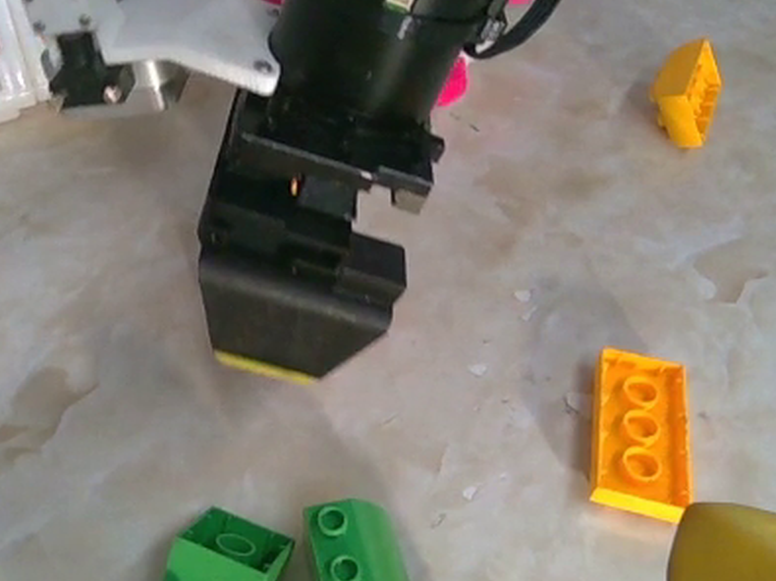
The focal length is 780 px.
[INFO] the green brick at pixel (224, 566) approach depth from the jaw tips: 9.8 cm
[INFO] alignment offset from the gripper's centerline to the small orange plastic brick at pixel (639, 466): 12.8 cm right, 11.7 cm down
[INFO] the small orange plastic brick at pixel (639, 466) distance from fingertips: 22.7 cm
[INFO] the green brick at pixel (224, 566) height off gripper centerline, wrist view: 11.3 cm down
